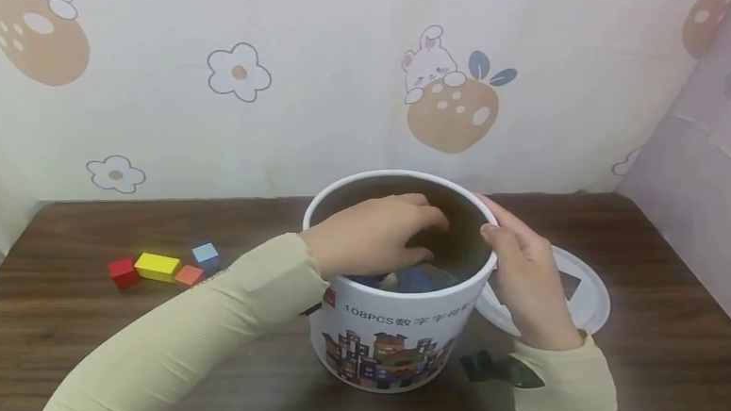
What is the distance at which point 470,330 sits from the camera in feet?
1.847

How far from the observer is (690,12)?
1.812ft

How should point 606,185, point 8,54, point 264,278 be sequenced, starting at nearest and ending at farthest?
point 264,278 → point 8,54 → point 606,185

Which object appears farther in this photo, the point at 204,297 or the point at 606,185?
the point at 606,185

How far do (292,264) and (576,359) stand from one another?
0.239 m

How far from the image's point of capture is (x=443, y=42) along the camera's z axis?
598 mm

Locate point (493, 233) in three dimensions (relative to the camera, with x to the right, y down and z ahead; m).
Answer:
(0.107, 0.026, 0.389)

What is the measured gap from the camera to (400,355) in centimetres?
42.5

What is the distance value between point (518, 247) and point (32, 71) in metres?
0.624

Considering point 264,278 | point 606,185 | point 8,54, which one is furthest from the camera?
point 606,185

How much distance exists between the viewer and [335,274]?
0.342 meters

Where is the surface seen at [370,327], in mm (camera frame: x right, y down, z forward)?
(3, 120, 389)

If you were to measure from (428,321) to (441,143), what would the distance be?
0.385m

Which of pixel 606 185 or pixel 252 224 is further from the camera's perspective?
pixel 606 185

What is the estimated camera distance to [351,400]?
1.621 ft

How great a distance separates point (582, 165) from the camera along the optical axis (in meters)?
0.744

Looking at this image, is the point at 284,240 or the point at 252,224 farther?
the point at 252,224

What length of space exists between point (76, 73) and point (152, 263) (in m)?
0.297

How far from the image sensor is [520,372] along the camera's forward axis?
38.1cm

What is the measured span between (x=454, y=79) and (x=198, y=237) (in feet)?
1.475

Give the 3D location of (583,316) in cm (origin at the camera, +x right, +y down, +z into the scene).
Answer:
(27.2, 15.7, 59.2)

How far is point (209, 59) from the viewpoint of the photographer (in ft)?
1.838

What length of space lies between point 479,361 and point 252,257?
0.791 feet
